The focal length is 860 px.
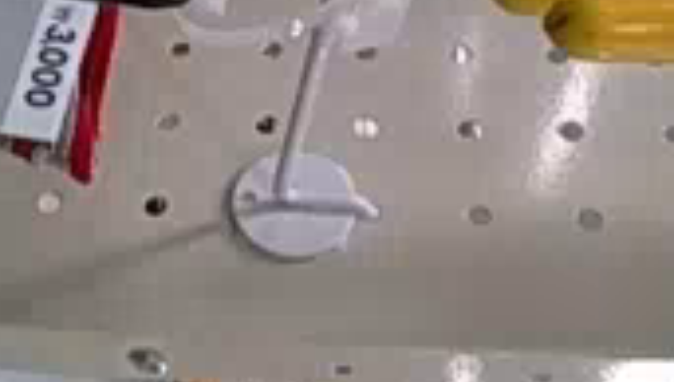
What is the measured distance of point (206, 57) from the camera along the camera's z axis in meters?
0.262

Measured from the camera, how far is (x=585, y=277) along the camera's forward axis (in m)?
0.226

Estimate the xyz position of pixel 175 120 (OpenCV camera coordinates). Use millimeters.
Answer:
(-49, -21, 249)

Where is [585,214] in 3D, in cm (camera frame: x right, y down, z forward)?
(6.5, 0.6, 23.6)

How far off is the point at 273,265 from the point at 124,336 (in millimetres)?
42

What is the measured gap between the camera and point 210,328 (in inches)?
8.42

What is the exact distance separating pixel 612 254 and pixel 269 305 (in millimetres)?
89

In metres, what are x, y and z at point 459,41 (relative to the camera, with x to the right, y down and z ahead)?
(0.037, -0.047, 0.269)

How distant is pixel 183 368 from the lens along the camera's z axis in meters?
0.227

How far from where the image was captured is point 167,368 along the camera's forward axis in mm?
227

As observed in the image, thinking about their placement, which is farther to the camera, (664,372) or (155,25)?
(155,25)

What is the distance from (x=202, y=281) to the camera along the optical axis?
0.220 m

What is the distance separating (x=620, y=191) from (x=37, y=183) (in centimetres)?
16.0

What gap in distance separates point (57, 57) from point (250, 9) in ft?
0.440

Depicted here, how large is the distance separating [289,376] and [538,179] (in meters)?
0.086

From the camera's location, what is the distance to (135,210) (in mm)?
231

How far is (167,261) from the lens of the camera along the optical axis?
22.3 cm

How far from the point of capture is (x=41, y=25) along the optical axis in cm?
14.9

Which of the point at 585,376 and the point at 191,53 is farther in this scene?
the point at 191,53

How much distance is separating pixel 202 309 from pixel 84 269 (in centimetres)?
3.4
